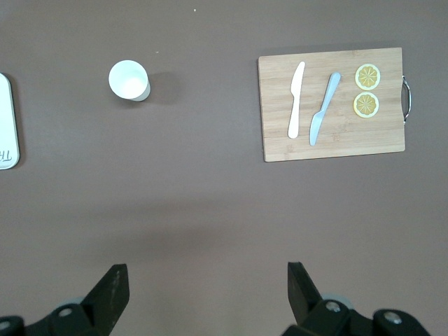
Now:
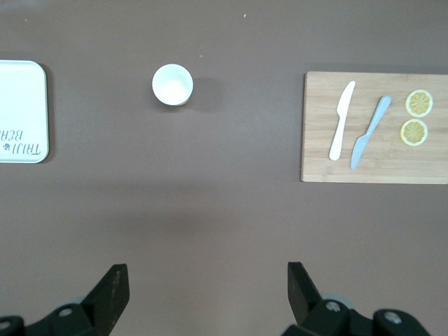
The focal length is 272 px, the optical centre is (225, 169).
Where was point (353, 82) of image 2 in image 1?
[303, 63]
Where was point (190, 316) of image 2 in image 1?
[171, 303]
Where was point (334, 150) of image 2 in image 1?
[292, 128]
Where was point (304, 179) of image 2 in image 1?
[267, 159]
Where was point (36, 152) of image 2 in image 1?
[7, 158]
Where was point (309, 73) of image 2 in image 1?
[260, 58]
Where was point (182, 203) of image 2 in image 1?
[153, 194]
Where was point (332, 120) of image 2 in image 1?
[287, 100]
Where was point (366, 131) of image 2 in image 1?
[321, 107]
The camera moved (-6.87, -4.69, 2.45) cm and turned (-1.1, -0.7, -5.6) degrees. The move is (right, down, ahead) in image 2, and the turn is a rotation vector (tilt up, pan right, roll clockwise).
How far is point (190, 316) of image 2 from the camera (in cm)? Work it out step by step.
Match in image 1: (171, 303)
Lens distortion: small
Corrected for the turn = (171, 303) rotated by (1.1, 0.7, 5.6) degrees = (163, 291)
Disparity in x = 163 − 190 = -27 px
Pixels from centre = 163 − 225 = -62 px
Depth = (focal length × move right − pixels from centre × move ahead) / disparity = (272 × (-6.87) − (-62) × 2.45) / (-27) = (-1868.64 − (-151.9)) / (-27) = -1716.74 / (-27) = 63.6 cm
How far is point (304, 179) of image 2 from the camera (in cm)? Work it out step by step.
Match in image 1: (267, 159)
Lens distortion: small
Corrected for the turn = (267, 159) rotated by (1.1, 0.7, 5.6) degrees = (271, 158)
Disparity in x = 271 − 304 = -33 px
Pixels from centre = 271 − 225 = 46 px
Depth = (focal length × move right − pixels from centre × move ahead) / disparity = (272 × (-6.87) − 46 × 2.45) / (-33) = (-1868.64 − 112.7) / (-33) = -1981.34 / (-33) = 60.0 cm
